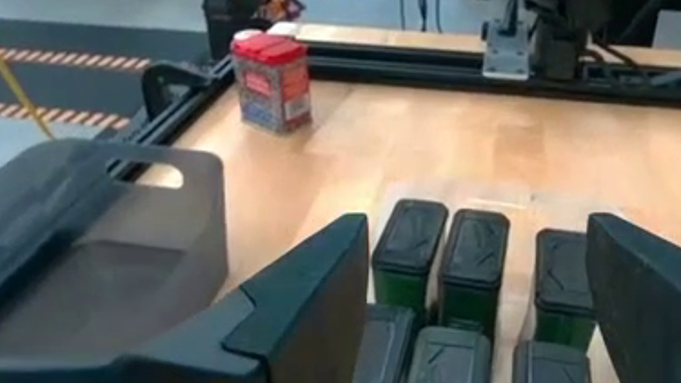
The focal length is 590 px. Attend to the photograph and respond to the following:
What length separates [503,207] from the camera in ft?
1.525

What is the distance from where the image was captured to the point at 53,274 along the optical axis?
0.436 metres

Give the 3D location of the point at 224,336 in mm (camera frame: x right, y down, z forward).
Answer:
(-12, 16, 68)

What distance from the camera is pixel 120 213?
0.439m

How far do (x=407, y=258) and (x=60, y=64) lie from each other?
3098 mm

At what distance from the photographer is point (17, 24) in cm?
349.8

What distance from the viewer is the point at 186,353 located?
2.57 inches

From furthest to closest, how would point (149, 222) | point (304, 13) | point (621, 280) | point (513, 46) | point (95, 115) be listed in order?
point (304, 13) > point (95, 115) > point (513, 46) > point (149, 222) > point (621, 280)

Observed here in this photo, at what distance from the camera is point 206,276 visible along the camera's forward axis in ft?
1.256

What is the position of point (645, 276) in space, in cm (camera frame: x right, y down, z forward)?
(4.2, 1.2, 7.7)

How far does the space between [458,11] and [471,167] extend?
2788 millimetres

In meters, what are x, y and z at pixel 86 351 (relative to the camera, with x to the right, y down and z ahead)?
(-0.148, 0.094, 0.378)

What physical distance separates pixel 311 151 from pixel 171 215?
0.542 ft

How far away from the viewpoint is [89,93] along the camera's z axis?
8.877 ft

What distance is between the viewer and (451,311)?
0.291m

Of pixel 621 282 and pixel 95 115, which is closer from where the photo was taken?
pixel 621 282

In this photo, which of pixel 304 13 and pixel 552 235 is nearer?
pixel 552 235

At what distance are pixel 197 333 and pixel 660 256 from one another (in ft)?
0.202

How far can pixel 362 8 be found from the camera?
3133mm

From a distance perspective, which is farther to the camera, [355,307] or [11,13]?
[11,13]

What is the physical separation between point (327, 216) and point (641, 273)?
0.397m

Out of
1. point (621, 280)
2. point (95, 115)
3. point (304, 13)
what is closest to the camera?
point (621, 280)

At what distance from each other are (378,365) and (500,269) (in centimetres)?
8.1
